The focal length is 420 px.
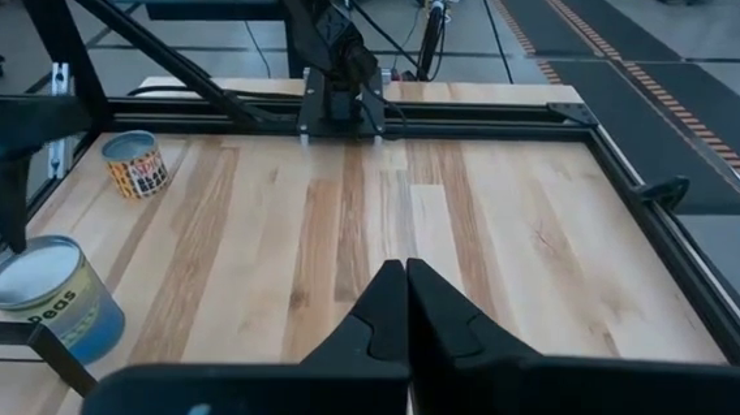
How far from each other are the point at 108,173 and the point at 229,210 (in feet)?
0.622

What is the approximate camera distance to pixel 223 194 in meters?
0.529

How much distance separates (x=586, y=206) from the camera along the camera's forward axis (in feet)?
1.771

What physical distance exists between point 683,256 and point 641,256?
3.8 cm

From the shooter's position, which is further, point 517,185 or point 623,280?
point 517,185

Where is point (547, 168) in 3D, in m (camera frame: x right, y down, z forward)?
(0.246, -0.054, 0.595)

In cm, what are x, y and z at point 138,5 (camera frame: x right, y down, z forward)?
(-49.9, -43.5, 89.0)

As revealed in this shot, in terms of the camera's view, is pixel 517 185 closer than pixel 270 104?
Yes

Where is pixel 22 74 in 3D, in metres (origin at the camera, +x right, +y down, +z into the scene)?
(-2.079, -0.795, 2.441)

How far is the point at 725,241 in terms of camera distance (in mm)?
1754

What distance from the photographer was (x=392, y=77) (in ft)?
2.543

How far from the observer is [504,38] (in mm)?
3314

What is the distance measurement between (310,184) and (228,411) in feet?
1.716

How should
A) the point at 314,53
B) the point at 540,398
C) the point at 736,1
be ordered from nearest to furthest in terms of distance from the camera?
the point at 540,398 → the point at 314,53 → the point at 736,1

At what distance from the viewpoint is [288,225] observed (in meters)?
0.495

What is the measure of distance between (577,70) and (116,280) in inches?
124.15

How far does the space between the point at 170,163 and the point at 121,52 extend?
2.772m

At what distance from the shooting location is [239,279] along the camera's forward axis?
434 millimetres

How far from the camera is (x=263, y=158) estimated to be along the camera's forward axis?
59.1 cm

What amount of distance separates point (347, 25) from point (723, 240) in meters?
1.956

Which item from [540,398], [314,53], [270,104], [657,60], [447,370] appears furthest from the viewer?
[657,60]

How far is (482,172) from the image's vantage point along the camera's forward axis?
0.583m

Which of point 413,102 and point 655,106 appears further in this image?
point 655,106
